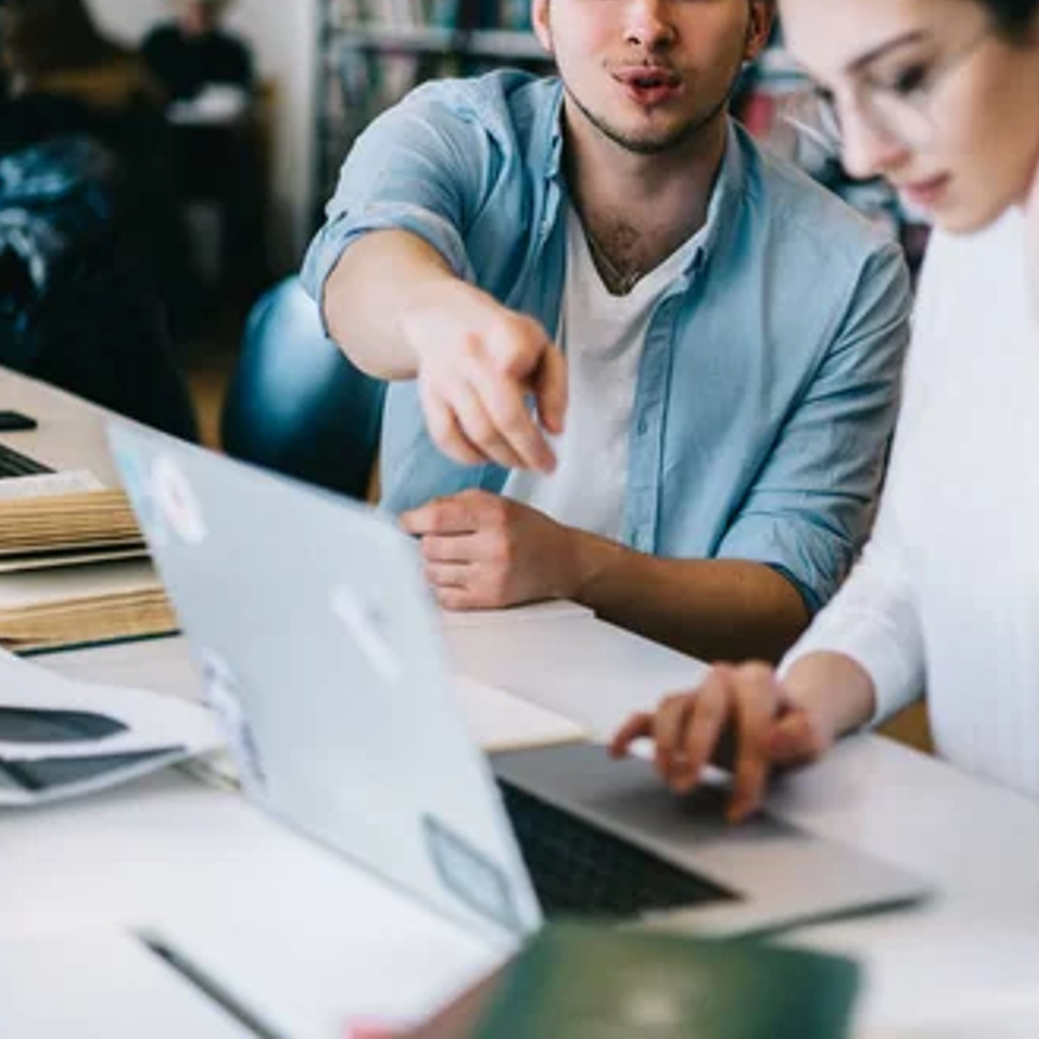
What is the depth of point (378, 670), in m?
1.047
